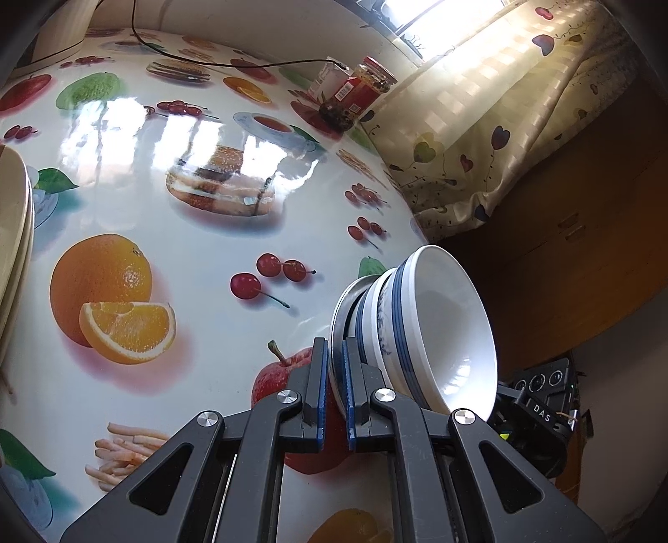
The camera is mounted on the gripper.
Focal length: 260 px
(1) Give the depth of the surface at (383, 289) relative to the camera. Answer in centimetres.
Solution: I'd say 12.5 cm.
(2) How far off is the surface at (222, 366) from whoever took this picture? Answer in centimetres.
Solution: 12.4 cm, roughly.
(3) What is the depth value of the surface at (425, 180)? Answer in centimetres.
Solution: The depth is 55.1 cm.
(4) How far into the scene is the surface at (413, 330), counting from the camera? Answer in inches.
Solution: Depth: 4.0 in.
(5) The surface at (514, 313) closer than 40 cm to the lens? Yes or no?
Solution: No.
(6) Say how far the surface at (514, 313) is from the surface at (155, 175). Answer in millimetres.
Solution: It comes to 1058 mm.
